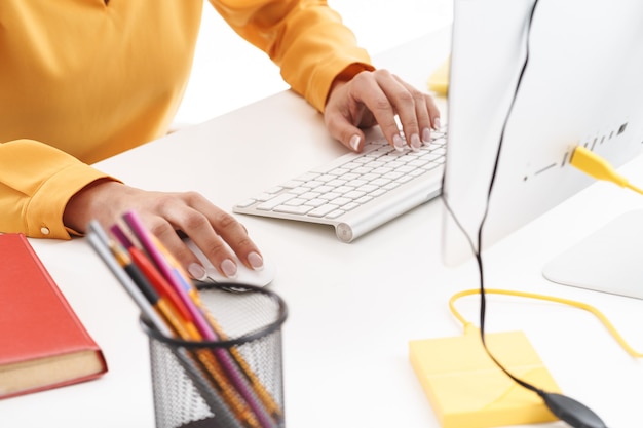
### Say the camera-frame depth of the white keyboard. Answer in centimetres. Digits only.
134.8

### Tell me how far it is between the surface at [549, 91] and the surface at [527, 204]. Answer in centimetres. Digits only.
10.3

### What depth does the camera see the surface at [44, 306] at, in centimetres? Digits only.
112.5

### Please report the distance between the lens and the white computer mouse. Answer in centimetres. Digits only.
121.5

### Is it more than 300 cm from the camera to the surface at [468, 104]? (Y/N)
N.

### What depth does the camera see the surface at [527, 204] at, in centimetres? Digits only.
112.3

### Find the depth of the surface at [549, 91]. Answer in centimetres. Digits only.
108.1

